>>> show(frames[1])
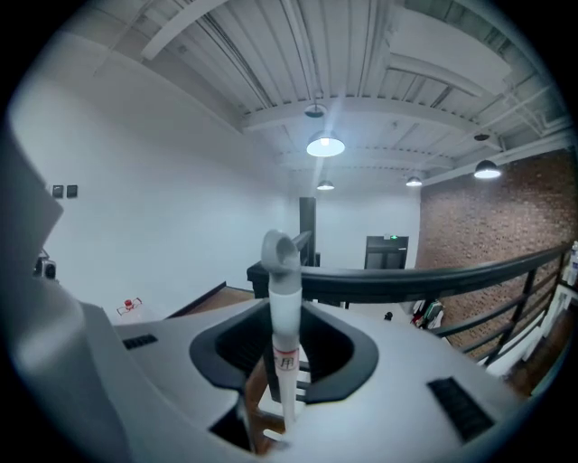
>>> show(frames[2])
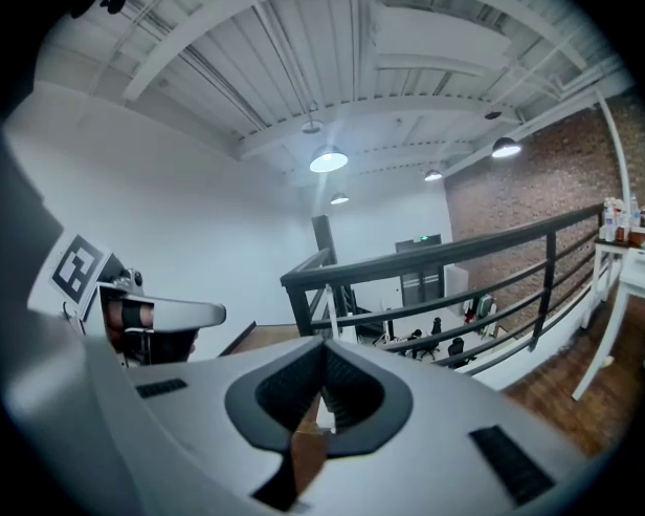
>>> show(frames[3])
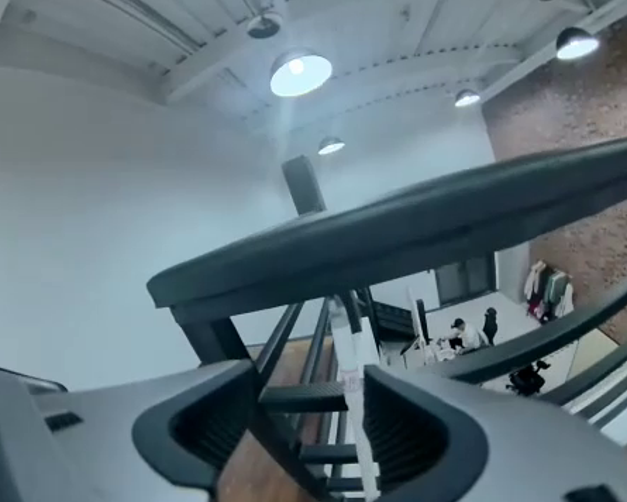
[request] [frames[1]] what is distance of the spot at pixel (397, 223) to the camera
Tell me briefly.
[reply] Approximately 4.90m.
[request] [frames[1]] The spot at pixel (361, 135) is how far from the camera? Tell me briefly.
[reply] 2.74m.
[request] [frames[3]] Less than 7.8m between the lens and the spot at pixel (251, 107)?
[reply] yes
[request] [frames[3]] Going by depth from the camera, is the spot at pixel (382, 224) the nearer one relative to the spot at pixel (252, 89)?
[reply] yes
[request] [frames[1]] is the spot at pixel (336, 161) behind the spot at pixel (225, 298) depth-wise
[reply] yes
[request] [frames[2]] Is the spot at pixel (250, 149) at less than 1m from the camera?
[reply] no
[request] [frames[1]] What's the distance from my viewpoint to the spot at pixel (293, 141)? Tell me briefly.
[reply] About 3.26m.
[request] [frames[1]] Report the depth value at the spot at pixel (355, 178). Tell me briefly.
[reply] Roughly 5.13m.
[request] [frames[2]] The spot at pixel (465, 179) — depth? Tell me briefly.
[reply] 3.89m, roughly.
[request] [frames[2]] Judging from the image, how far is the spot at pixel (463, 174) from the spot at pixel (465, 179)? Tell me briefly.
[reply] ~0.18m
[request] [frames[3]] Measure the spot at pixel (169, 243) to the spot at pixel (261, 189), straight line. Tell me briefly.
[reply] Best guess: 2.47m.
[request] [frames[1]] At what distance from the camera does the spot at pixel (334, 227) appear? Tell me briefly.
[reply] Depth: 5.55m.
